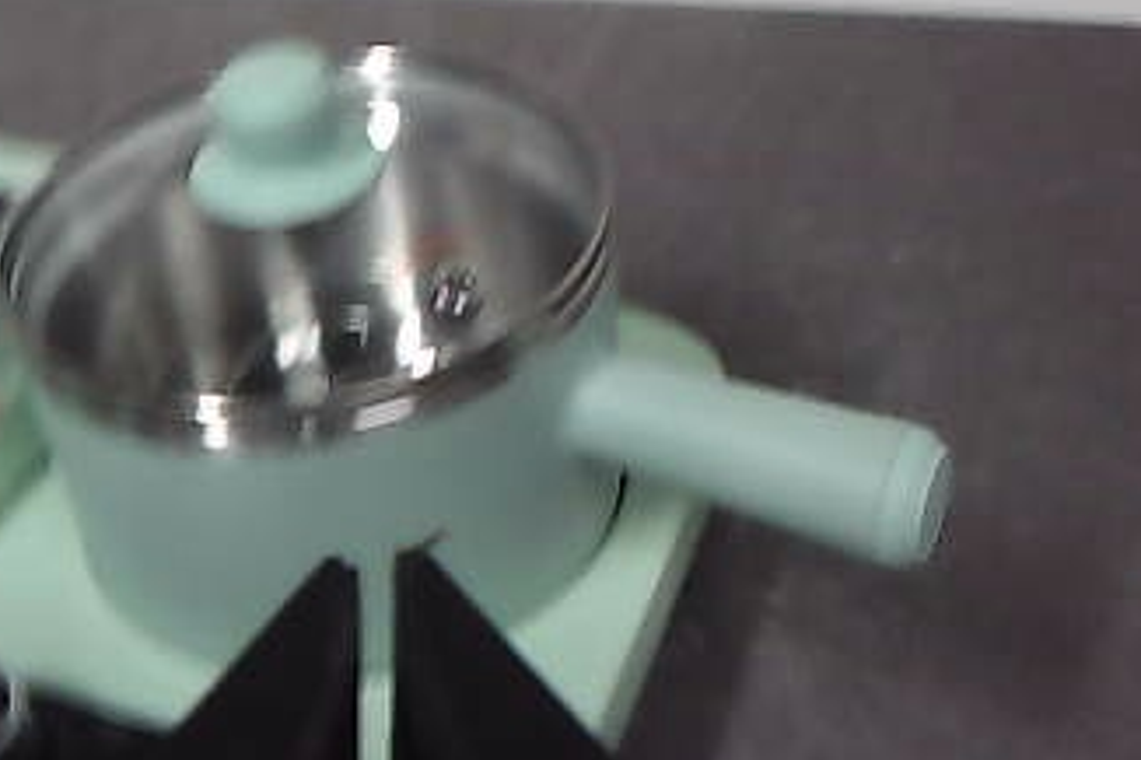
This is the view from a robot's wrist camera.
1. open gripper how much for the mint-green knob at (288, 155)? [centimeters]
5 centimeters or so.
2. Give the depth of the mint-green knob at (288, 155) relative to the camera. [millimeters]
381 millimeters, roughly.
